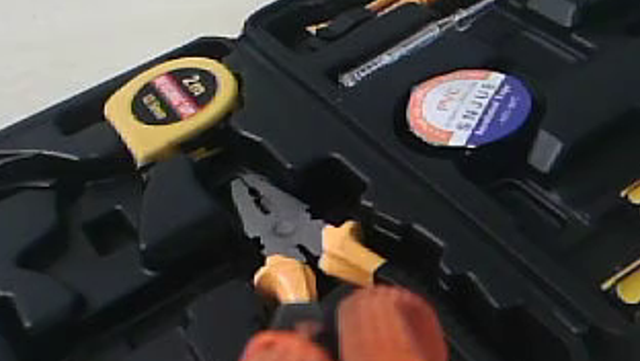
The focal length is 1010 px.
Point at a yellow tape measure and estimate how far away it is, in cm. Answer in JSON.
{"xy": [183, 95], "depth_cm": 44.4}
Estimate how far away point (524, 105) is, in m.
0.390
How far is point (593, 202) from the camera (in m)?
0.361
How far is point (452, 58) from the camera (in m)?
0.434
